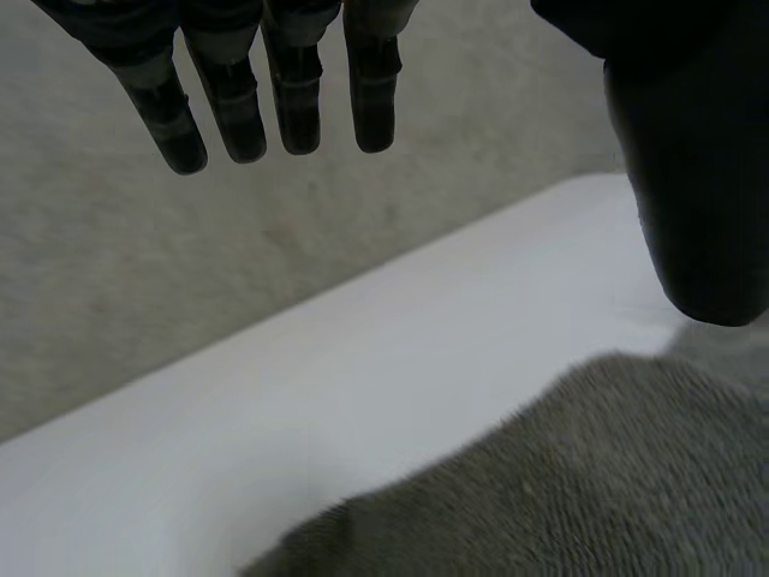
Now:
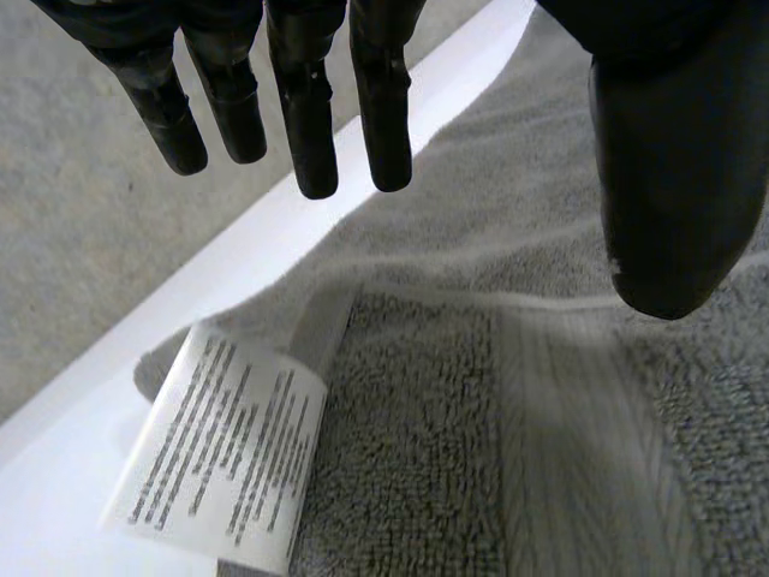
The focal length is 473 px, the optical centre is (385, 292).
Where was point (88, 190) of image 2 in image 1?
[57, 304]
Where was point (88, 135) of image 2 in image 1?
[77, 259]
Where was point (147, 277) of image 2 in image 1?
[81, 391]
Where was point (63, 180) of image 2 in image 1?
[38, 292]
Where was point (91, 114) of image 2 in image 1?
[88, 243]
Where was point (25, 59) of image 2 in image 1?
[49, 191]
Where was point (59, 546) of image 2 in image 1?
out of view
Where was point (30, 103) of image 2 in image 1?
[37, 225]
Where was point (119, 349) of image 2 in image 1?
[18, 465]
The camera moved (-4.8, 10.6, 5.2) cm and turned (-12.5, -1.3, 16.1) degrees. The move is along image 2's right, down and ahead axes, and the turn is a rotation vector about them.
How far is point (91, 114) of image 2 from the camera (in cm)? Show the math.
Same point in image 1: (88, 243)
Lens distortion: small
Corrected for the turn = (88, 243) rotated by (12.5, 1.3, -16.1) degrees = (78, 224)
Shift in y = 224 − 114 = 110 px
Pixels from centre = 224 − 292 = -68 px
Depth = (focal length × move down − pixels from centre × move ahead) ÷ shift = (473 × 10.6 − (-68) × 5.2) ÷ 110 = (5013.8 − (-353.6)) ÷ 110 = 5367.4 ÷ 110 = 48.8 cm
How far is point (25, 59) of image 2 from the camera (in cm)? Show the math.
Same point in image 1: (49, 191)
Lens distortion: small
Corrected for the turn = (49, 191) rotated by (12.5, 1.3, -16.1) degrees = (19, 183)
Shift in y = 183 − 59 = 124 px
Pixels from centre = 183 − 292 = -109 px
Depth = (focal length × move down − pixels from centre × move ahead) ÷ shift = (473 × 10.6 − (-109) × 5.2) ÷ 124 = (5013.8 − (-566.8)) ÷ 124 = 5580.6 ÷ 124 = 45.0 cm
